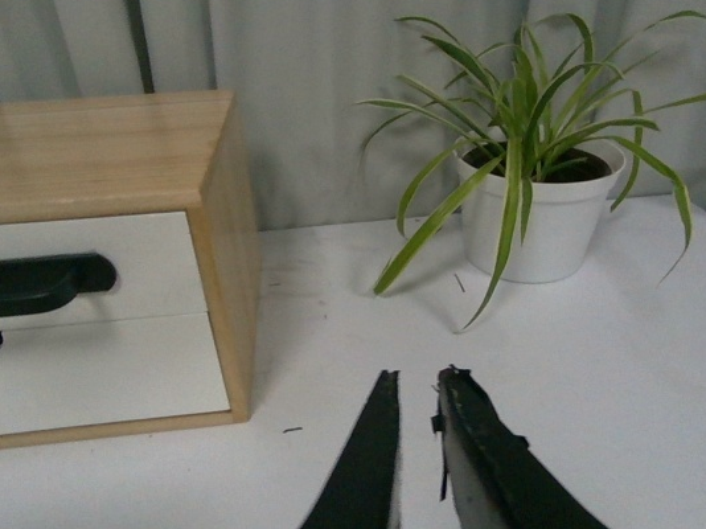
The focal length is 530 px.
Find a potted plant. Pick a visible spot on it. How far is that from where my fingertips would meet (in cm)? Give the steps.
Where the fingertips would meet: at (393, 379), depth: about 10.0 cm
Potted plant: at (534, 143), depth: about 56.2 cm
Forward = object depth - fingertip depth = 56.2 - 10.0 = 46.2 cm
Right of the fingertips: about 18.8 cm
Down from the fingertips: about -14.9 cm
Straight-line distance = sqrt(forward^2 + right^2 + down^2) = sqrt(46.2^2 + 18.8^2 + (-14.9)^2) = 52.1 cm
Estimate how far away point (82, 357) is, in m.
0.379
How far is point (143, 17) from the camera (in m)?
0.543
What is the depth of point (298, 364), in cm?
49.9
